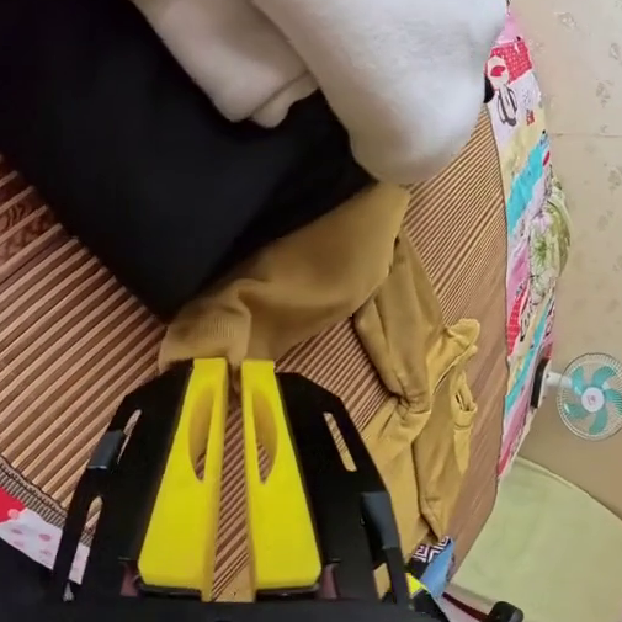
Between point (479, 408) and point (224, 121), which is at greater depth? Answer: point (479, 408)
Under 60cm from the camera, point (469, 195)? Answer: yes
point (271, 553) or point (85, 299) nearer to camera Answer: point (271, 553)
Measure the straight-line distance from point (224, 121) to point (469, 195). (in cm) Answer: approx. 48.8cm
